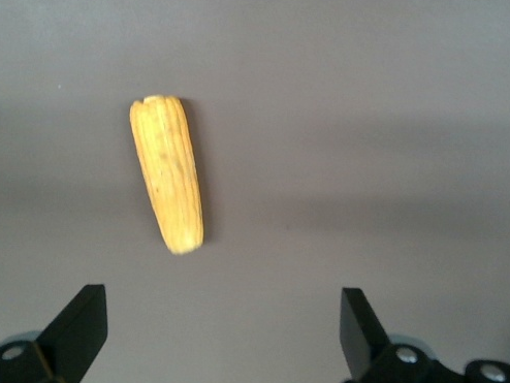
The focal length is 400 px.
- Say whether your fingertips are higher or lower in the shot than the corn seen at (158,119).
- In the shot, the fingertips appear lower than the corn seen at (158,119).
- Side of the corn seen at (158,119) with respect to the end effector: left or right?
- Left, I think.
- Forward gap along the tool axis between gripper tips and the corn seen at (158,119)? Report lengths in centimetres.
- Estimated 20.4 centimetres.
